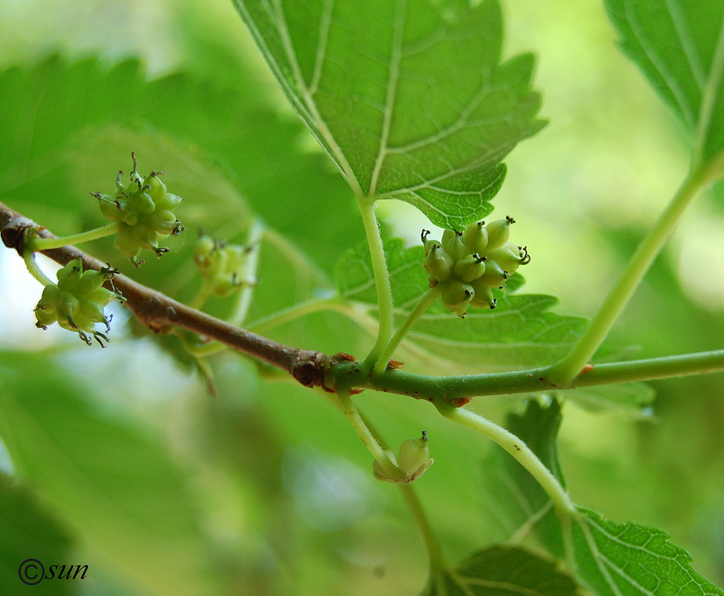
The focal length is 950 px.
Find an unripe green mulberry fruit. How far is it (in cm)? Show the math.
Position in the image: (140, 213)
Opposite edges: (133, 154), (142, 261)
Size in the image = √((142 - 133)² + (261 - 154)²) = 107 px
Actual size ≈ 1.1 cm
Depth = focal length × actual size / size in the image = 950 × 1.1 / 107 = 9.8 cm
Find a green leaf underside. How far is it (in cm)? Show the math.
Position in the image: (478, 327)
Opposite edges: (337, 269), (565, 349)
Size in the image = √((565 - 337)² + (349 - 269)²) = 242 px
Actual size ≈ 3.1 cm
Depth = focal length × actual size / size in the image = 950 × 3.1 / 242 = 12.2 cm
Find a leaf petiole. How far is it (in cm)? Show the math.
Position in the image: (630, 279)
Opposite edges: (558, 385), (710, 164)
Size in the image = √((710 - 558)² + (385 - 164)²) = 268 px
Actual size ≈ 2.7 cm
Depth = focal length × actual size / size in the image = 950 × 2.7 / 268 = 9.6 cm
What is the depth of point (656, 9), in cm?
9.5
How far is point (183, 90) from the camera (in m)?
0.159
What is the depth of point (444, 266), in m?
0.096
